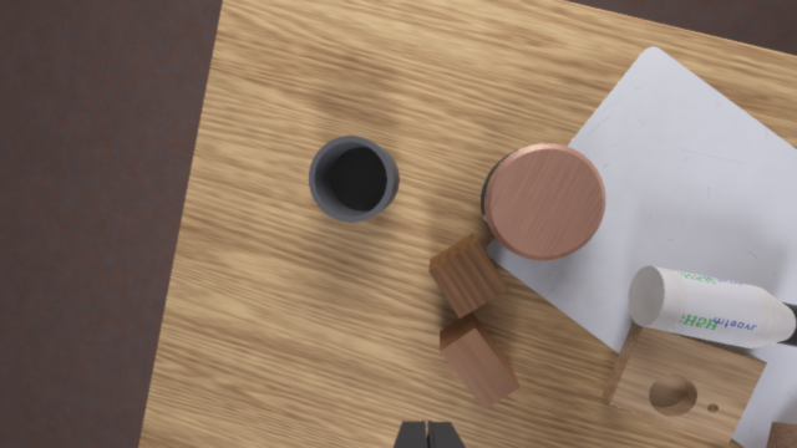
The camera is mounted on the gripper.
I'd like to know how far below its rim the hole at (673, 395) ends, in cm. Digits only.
1.2
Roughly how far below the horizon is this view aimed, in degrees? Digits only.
81
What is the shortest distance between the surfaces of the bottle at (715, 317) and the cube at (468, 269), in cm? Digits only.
10.2
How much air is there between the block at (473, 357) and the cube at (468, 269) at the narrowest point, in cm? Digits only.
1.4
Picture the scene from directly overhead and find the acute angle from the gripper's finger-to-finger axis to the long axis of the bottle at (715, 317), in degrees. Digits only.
10
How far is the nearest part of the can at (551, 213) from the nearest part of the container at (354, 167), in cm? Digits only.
6.6
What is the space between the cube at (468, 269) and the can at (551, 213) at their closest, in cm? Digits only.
1.2
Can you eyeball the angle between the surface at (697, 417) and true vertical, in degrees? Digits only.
90
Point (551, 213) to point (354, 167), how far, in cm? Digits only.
15.5
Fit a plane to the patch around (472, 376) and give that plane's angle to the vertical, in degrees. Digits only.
90
